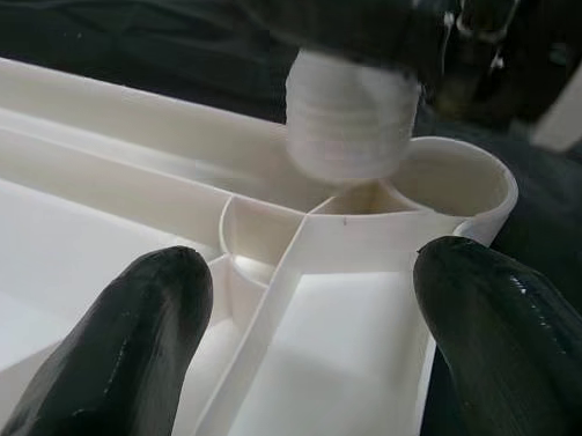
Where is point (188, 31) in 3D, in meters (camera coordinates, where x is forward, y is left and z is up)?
(0.397, 0.088, 0.158)

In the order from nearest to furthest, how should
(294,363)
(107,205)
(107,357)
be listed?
(107,357) < (294,363) < (107,205)

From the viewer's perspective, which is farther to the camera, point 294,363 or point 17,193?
point 17,193

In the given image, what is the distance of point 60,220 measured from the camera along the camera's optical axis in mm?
209

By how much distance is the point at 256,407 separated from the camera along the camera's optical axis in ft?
0.49

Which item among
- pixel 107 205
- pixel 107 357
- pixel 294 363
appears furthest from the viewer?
pixel 107 205

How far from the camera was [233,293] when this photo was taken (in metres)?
0.17

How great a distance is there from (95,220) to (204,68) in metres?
0.18

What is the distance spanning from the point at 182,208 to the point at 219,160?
38 mm

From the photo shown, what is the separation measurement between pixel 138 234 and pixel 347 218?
0.09 metres

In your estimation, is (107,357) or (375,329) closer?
(107,357)

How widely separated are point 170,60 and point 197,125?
0.16m

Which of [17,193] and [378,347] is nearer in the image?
[378,347]

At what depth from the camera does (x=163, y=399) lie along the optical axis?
0.227 ft

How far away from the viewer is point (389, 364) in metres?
0.16

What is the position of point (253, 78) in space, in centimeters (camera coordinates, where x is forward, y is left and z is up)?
(33.7, 2.7, 10.0)

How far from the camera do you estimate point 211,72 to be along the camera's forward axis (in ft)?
1.12

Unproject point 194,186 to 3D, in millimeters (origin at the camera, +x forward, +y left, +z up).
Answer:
(189, 40, 13)

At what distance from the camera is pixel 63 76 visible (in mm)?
233

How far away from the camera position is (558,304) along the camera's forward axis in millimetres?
69

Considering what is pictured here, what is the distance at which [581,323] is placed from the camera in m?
0.07

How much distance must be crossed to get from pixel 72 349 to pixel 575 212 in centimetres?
27.2

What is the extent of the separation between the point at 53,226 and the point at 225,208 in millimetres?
85
